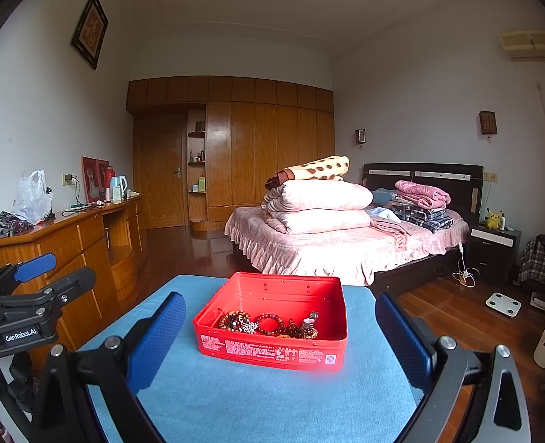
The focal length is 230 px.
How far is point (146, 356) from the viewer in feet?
0.21

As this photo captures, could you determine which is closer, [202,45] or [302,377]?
[302,377]

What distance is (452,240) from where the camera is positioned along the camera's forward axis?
154.7 cm

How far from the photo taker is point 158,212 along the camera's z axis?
374.2 centimetres

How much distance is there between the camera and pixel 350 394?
24.8cm

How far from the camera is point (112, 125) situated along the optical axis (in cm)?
239.6

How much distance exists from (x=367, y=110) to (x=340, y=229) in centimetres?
263.2

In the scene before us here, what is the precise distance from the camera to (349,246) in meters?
1.20

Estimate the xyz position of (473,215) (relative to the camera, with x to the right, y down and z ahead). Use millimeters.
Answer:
(2001, -80, 1672)

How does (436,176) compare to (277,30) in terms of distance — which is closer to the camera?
(436,176)

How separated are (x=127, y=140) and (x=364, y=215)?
3.63m

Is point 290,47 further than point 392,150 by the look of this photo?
Yes

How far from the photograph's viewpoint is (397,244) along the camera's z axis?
131.2 centimetres

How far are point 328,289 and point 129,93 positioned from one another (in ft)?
12.98

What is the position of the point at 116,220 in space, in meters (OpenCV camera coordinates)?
(-1.386, -0.020, 1.730)

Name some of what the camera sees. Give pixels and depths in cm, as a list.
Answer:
- blue-covered desk [265,408]: 23.6 cm

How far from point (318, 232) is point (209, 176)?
8.288 feet

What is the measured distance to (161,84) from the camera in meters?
2.89
